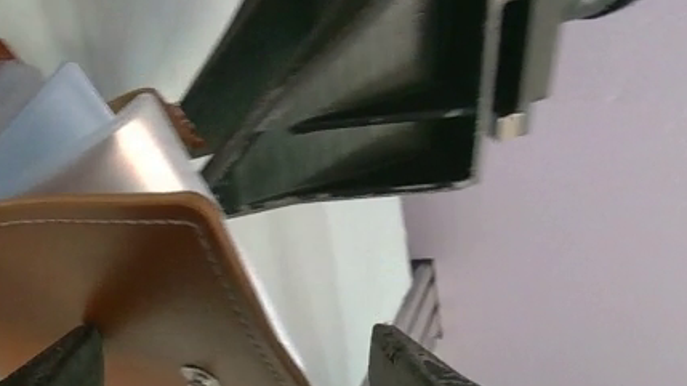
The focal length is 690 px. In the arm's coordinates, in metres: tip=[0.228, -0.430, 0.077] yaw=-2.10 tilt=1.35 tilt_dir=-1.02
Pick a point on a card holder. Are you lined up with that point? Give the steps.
Card holder: pixel (61, 257)
Where the gripper would land if lowered straight down: (1, 345)
Error right in the picture ≈ -0.042 m (measured in the arm's xy plane; from this camera angle, the point appears right of the landing spot)
Error up in the picture ≈ 0.014 m
Picture right, in the arm's axes = (cos(yaw), sin(yaw)) = (cos(-2.10), sin(-2.10)) = (-0.505, -0.863)
Picture up, in the arm's axes = (-sin(yaw), cos(yaw)) = (0.863, -0.505)
Move = error right × picture right + error up × picture up = -0.042 × (-0.505, -0.863) + 0.014 × (0.863, -0.505) = (0.033, 0.029) m
Target = tip + move = (0.228, -0.430) + (0.033, 0.029) = (0.261, -0.401) m
Length of the move = √(0.033² + 0.029²) = 0.044 m
Lined up (within 0.02 m)? 0.044 ≥ 0.02, so no
